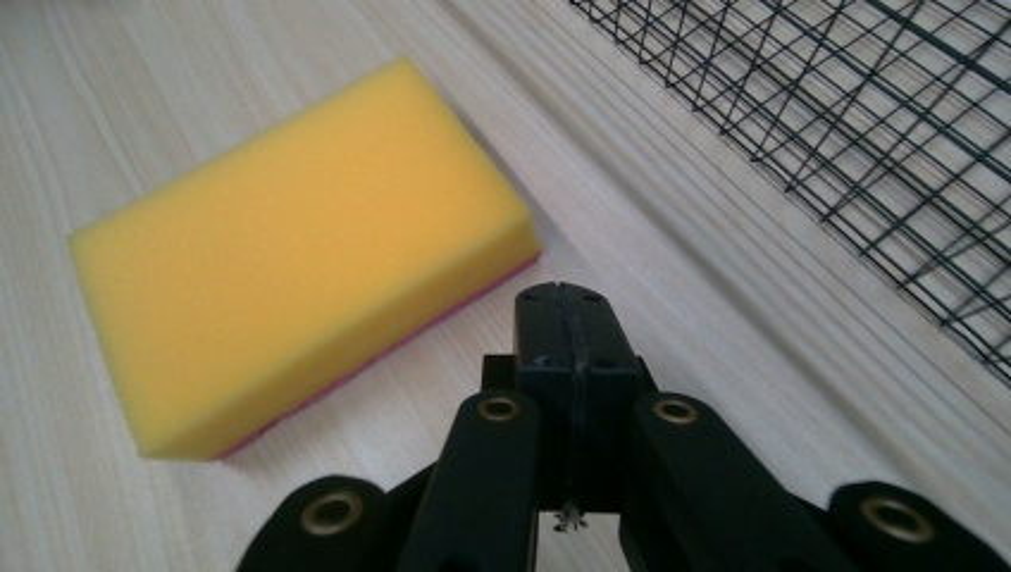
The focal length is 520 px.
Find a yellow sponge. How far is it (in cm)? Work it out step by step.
Position in the image: (280, 265)
Endpoints: (107, 365), (490, 160)
Apparent size = sqrt((490 - 107)**2 + (365 - 160)**2) = 434 px
Actual size ~ 10.8 cm
Distance = focal length * actual size / apparent size = 520 * 10.8 / 434 = 12.9 cm
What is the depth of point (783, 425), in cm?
13.2
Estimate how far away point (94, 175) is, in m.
0.190
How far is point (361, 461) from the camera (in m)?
0.140
